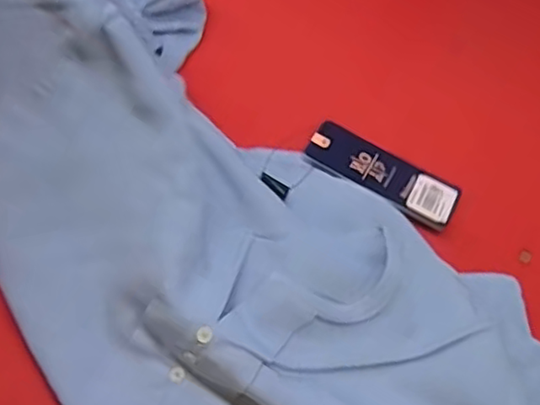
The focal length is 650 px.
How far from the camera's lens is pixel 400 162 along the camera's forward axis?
0.516 metres

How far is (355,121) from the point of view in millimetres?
547

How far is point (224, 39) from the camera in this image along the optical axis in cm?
55.5

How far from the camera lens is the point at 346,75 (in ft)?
1.846

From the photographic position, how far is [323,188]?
1.621ft

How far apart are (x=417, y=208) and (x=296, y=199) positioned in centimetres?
9.2

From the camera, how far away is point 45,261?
1.484 ft

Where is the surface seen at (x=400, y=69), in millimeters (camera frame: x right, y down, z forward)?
(112, -114, 567)

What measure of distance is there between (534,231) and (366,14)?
235mm

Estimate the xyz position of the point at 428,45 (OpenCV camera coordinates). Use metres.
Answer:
(0.137, -0.136, 0.574)

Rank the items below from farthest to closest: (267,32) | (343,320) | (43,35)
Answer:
(267,32) > (343,320) > (43,35)

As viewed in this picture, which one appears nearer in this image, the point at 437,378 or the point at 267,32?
the point at 437,378

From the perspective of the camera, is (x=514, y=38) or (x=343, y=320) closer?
(x=343, y=320)

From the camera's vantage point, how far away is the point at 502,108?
0.548 metres

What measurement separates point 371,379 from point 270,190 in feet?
0.504

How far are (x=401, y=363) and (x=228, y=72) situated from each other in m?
0.270

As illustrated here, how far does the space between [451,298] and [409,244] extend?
4.9cm

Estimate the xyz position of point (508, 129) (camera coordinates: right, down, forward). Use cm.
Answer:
(19.5, -6.0, 53.9)

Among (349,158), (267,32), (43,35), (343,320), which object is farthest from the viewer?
(267,32)

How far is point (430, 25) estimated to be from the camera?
579mm

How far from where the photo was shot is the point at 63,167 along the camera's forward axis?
1.451 feet

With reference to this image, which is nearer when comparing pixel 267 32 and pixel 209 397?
pixel 209 397

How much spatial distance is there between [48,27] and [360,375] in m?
0.299
